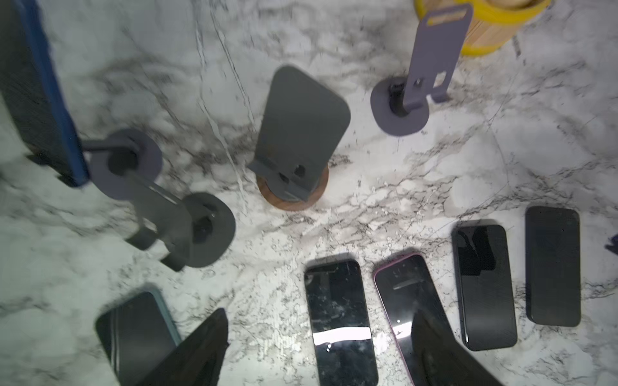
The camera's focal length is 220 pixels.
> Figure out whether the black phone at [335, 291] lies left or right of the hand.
That's right.
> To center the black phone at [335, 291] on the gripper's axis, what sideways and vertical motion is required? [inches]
Move 0.9 inches right and 4.9 inches down.
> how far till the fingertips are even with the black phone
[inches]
Approx. 4.8 inches.
